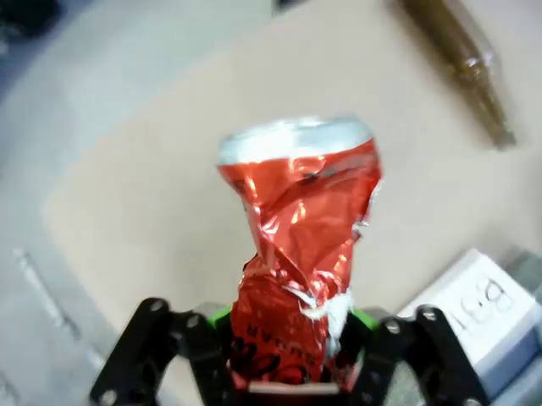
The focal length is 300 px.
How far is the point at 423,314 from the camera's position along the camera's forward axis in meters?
0.109

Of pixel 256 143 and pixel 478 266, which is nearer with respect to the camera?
pixel 256 143

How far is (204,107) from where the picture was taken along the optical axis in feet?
0.825

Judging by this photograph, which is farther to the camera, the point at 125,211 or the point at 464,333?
the point at 125,211

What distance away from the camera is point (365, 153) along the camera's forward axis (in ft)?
0.384

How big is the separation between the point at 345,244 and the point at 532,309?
17.4 cm

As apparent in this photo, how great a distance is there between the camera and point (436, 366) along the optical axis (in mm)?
87

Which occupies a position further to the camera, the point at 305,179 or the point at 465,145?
the point at 465,145

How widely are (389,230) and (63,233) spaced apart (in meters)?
0.299

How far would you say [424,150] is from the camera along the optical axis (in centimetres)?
20.2

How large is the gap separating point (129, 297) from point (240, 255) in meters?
0.118

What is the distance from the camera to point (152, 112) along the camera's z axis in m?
0.253

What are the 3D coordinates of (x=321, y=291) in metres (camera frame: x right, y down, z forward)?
(0.016, 0.026, 0.108)

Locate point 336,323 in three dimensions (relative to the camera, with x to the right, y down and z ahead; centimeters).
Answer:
(2.3, 4.1, 11.3)

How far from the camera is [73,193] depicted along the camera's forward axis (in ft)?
0.838

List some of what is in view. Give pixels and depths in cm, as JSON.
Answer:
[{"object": "red can", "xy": [295, 227], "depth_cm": 10.7}]

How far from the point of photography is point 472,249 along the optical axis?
208mm

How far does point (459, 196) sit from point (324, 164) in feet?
0.516
